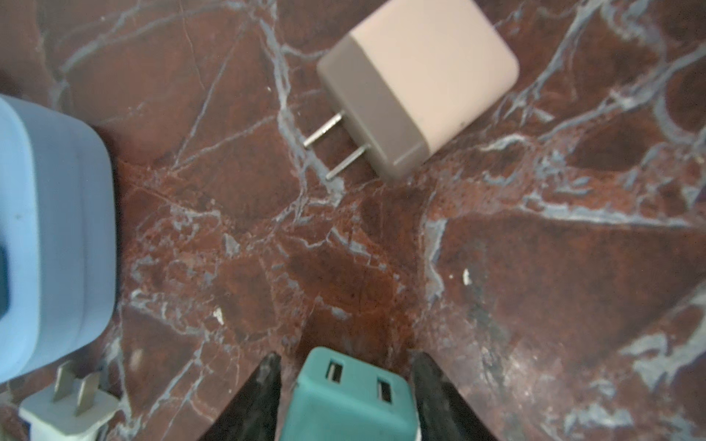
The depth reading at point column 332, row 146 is four inches.
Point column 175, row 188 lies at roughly four inches from the camera.
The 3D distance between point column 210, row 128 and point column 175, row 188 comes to one inch.
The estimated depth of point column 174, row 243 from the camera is four inches.
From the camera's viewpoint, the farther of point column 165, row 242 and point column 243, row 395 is point column 165, row 242.
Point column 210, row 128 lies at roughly four inches from the camera.
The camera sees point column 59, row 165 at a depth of four inches.
